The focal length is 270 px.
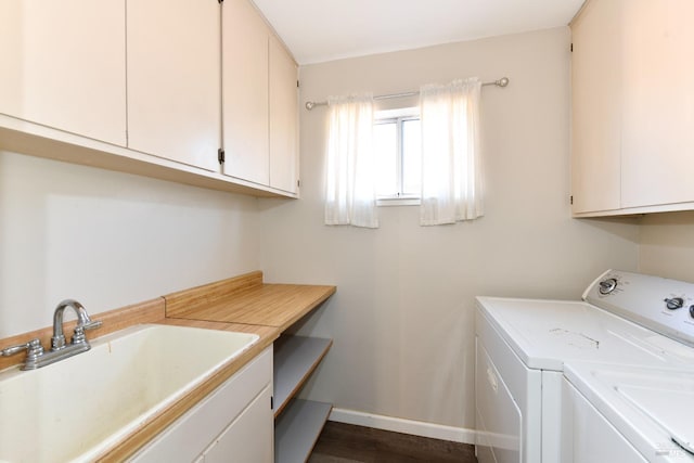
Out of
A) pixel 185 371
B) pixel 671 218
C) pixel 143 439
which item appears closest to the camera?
pixel 143 439

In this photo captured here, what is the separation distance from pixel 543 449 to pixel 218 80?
190cm

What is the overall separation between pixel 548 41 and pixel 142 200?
2.46 m

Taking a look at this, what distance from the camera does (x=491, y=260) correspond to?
174cm

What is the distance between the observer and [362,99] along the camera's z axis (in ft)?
6.22

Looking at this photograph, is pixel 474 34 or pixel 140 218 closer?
pixel 140 218

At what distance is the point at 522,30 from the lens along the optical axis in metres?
1.68

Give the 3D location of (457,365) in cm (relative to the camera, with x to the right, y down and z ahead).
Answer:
(74, 90, 179)

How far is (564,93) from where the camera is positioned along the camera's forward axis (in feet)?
5.41

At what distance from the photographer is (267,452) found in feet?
3.44

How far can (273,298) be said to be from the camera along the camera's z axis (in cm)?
163

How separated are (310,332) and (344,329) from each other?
0.26m

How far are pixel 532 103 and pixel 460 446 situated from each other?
2250mm

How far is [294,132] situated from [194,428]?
1781mm

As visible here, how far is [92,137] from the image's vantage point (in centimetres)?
76

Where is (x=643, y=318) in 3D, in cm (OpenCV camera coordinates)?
(124, 36, 112)

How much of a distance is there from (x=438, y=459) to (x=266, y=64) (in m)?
2.62

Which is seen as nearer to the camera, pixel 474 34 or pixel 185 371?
pixel 185 371

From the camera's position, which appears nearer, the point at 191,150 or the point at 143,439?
the point at 143,439

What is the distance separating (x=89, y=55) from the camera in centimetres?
75

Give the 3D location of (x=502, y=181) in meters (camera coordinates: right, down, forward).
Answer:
(1.00, -0.32, 1.72)

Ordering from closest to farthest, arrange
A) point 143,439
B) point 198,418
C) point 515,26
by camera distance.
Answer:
point 143,439 < point 198,418 < point 515,26

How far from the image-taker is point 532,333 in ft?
3.54
